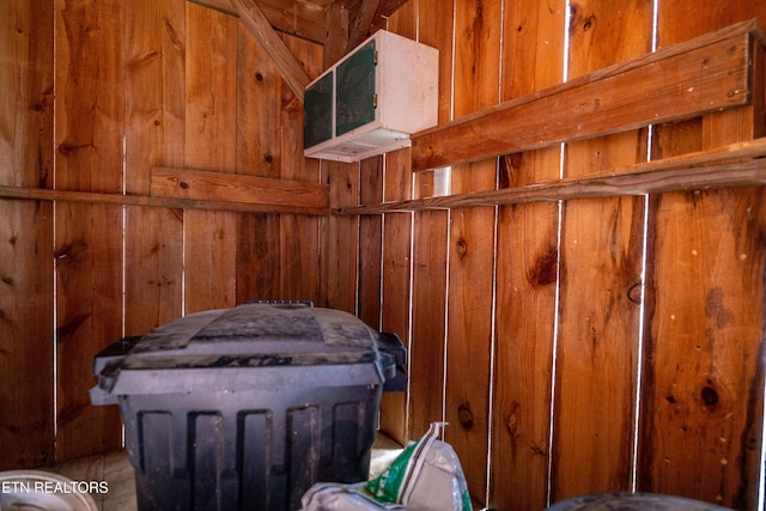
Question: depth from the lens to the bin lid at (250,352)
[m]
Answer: 1.21

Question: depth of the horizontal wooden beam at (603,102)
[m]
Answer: 1.38

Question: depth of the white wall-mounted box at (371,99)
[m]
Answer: 1.95

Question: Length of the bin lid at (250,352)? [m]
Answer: 0.73

